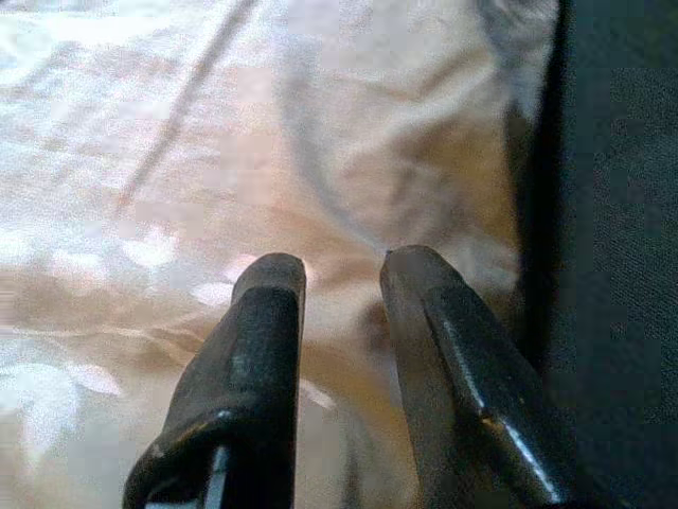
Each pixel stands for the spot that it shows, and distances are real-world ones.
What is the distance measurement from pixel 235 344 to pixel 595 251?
0.175 m

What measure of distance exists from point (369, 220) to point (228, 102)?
3.54 inches

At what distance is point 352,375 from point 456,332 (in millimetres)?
93

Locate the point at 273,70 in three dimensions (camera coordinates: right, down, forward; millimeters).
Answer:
(-31, -87, 203)

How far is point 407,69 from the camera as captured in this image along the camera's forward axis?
0.197 meters

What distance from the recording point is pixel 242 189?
0.598ft

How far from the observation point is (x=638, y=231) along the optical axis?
0.164 m

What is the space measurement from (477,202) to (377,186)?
46mm

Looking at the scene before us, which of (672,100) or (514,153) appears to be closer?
(672,100)

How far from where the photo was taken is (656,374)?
139mm

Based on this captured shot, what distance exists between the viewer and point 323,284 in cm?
16.2

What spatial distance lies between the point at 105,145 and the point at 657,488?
24.9cm

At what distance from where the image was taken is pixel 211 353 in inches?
2.53

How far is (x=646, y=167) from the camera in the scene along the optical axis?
0.168 metres

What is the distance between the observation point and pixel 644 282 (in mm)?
154

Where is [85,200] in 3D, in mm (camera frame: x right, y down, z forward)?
(-113, -23, 189)

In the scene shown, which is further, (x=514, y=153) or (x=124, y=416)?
(x=514, y=153)

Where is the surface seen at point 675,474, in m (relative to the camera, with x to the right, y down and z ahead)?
(0.098, 0.064, 0.124)

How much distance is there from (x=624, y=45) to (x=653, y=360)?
0.148 meters

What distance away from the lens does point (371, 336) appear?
0.508 feet

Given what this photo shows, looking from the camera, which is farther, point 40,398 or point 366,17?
point 366,17
